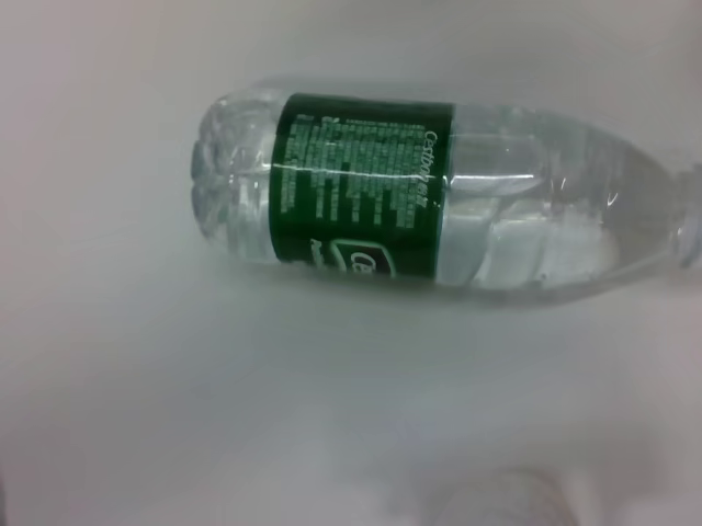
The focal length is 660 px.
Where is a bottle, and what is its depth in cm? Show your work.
Pixel: (478, 197)
Edges: (440, 284), (454, 106)
Apparent span = √((454 - 440)² + (284 - 106)²) = 179 px
Actual span ≈ 5.8 cm
Depth = focal length · actual span / apparent span = 660 · 5.8 / 179 = 21.4 cm
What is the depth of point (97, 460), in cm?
24.1
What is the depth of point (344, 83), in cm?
28.1
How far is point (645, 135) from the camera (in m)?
0.257
